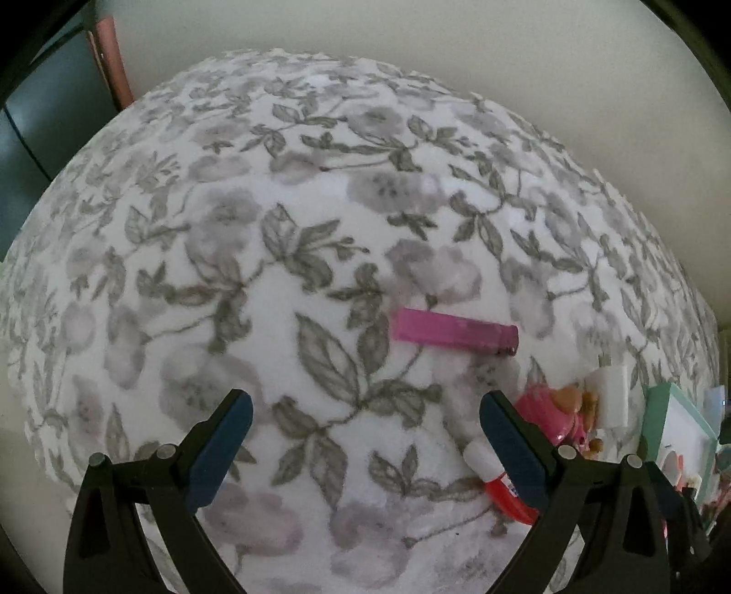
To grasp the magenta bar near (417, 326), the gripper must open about 1.9cm.
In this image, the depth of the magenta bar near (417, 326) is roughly 15.8cm.
